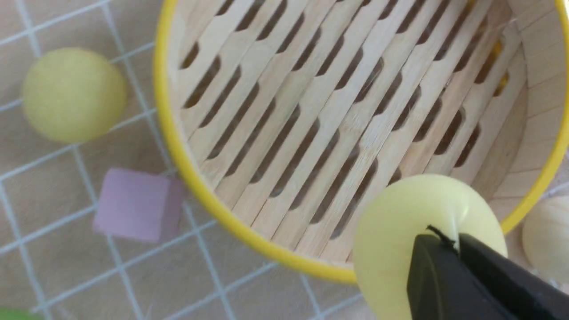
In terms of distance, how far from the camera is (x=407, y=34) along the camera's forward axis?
24.5 centimetres

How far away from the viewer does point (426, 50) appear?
0.244 meters

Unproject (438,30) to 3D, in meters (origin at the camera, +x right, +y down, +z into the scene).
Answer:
(0.093, -0.083, 0.247)

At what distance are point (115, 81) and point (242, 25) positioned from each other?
3.21 inches

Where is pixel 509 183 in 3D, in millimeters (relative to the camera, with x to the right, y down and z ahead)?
(123, 10, 222)

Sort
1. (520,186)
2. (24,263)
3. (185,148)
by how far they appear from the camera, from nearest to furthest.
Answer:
(185,148), (520,186), (24,263)

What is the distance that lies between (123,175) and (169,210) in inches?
1.20

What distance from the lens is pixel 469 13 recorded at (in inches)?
9.82

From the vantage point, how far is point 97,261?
24.2 cm

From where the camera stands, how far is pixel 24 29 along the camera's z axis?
25.9 centimetres

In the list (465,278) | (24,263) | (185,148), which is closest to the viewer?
(465,278)

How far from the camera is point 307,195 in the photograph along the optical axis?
0.227 m

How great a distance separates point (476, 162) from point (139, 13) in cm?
23.1

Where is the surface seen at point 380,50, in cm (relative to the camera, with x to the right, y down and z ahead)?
(5.7, -6.9, 24.2)

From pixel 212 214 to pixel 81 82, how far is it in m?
0.110

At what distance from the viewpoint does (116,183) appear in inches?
8.46

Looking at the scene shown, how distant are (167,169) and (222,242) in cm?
5.7

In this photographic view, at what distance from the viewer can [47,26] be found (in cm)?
26.0

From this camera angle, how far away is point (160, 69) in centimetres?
19.2

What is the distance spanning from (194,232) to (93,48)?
136mm

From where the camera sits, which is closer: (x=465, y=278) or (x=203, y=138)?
(x=465, y=278)

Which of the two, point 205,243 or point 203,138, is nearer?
point 203,138
